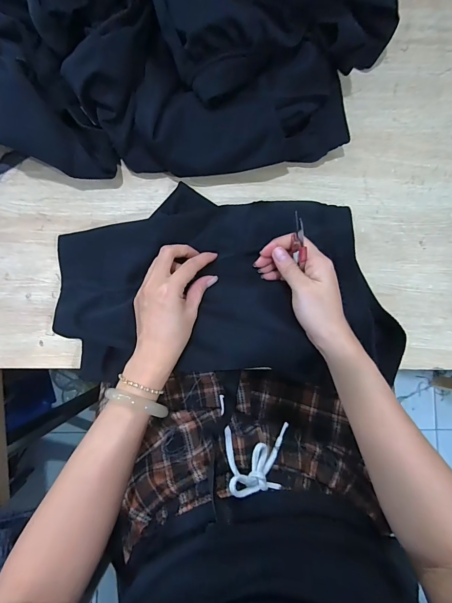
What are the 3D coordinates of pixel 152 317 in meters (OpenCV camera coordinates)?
(-0.079, 0.018, 0.350)

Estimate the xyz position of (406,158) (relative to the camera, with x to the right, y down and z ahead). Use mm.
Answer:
(243, -193, 441)

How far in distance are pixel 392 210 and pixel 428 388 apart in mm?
1009

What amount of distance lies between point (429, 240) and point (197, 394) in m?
0.372

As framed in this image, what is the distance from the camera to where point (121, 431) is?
31.9cm

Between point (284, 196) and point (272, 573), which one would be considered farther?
point (284, 196)

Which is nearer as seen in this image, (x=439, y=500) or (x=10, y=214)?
(x=439, y=500)

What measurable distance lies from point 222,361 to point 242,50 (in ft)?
1.114

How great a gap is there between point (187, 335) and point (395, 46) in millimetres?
486

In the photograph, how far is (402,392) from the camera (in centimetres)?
117.8

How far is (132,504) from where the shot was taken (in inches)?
14.63

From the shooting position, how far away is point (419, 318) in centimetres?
42.5

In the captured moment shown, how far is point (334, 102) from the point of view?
406mm

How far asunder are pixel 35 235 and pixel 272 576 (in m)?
0.441

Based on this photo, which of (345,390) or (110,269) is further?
(110,269)

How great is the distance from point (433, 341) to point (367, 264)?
0.130 metres

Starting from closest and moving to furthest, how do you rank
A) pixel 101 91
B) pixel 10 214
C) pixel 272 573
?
pixel 272 573 < pixel 101 91 < pixel 10 214

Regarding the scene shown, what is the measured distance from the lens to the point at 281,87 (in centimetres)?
36.0

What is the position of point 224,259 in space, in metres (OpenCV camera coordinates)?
(-0.002, -0.052, 0.403)

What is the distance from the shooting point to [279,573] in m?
0.268

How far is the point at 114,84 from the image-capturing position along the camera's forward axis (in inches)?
13.91

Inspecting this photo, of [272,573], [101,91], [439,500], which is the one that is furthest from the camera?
[101,91]

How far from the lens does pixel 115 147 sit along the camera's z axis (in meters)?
0.385
